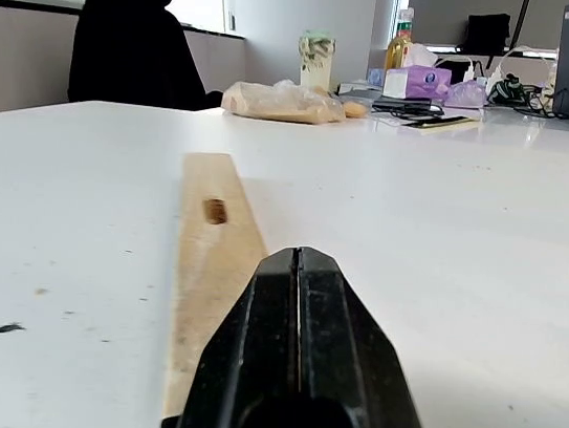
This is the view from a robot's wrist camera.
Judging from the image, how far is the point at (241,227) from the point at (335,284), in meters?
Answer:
0.083 meters.
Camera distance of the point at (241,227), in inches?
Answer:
5.8 inches.
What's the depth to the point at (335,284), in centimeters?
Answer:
7.1 centimeters.
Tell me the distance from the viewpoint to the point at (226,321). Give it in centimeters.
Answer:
6.7 centimeters.
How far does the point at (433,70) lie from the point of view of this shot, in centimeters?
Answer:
72.3 centimeters.
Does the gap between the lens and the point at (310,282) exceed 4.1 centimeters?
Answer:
Yes.
